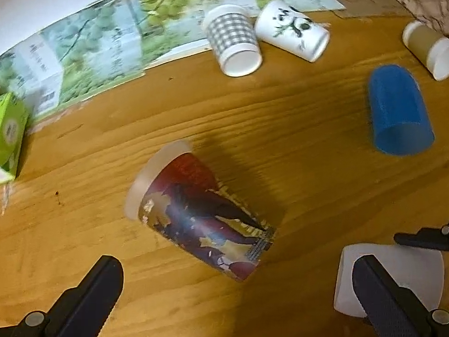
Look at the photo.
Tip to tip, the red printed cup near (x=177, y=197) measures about four inches.
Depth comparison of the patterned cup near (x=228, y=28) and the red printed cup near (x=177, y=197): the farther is the patterned cup.
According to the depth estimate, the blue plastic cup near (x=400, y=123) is nine inches from the camera.
